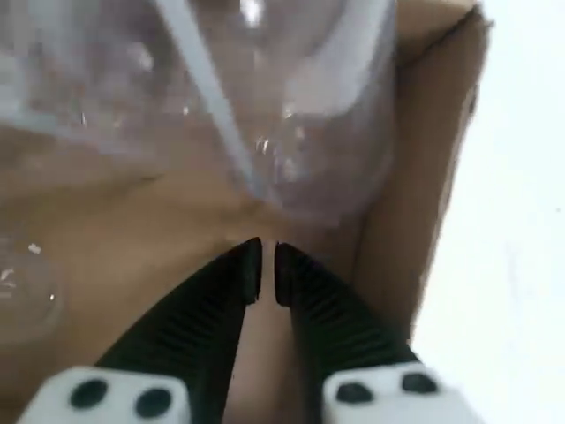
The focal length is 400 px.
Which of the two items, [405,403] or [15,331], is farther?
[15,331]

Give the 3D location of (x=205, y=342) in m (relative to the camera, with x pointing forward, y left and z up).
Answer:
(0.092, 0.020, -0.030)

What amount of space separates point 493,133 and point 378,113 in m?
0.04

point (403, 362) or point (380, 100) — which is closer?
point (403, 362)

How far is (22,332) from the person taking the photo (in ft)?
0.52

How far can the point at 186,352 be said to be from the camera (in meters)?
0.09

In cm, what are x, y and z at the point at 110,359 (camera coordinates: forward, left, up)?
(8.6, 3.9, -3.2)

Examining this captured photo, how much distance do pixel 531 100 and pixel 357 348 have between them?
11.0 centimetres

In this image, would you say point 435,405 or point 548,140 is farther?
point 548,140

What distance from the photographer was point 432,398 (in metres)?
0.07

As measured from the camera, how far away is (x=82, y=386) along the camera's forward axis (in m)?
0.08

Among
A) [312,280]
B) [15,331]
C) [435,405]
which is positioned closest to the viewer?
[435,405]

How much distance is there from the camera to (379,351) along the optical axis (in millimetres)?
90

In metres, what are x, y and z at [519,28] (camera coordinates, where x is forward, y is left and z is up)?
(0.137, -0.078, 0.063)

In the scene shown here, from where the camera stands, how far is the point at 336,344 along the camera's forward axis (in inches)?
3.60

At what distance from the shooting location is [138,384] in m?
0.08

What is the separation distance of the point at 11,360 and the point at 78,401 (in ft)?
0.36

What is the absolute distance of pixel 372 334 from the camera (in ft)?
0.31

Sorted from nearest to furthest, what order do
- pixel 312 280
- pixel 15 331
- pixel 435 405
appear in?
1. pixel 435 405
2. pixel 312 280
3. pixel 15 331

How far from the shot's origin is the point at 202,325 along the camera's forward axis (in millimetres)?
97

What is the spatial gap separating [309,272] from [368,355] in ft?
0.12

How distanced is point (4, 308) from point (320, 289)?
129mm

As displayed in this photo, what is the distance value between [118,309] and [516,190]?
6.13 inches
